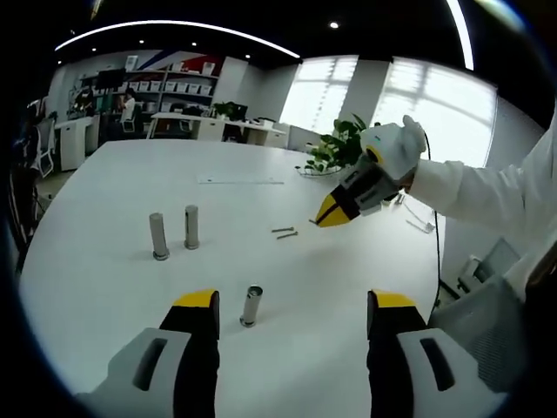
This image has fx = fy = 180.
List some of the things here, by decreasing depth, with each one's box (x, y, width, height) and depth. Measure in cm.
- white storage box: [161, 102, 11, 10], 346.6 cm
- white desk: [147, 112, 139, 33], 325.3 cm
- green potted plant: [213, 102, 19, 17], 277.8 cm
- green potted plant: [304, 114, 63, 61], 80.3 cm
- metal cylinder: [185, 206, 14, 43], 24.3 cm
- metal cylinder: [150, 212, 20, 48], 20.3 cm
- metal cylinder: [240, 285, 23, 42], 15.2 cm

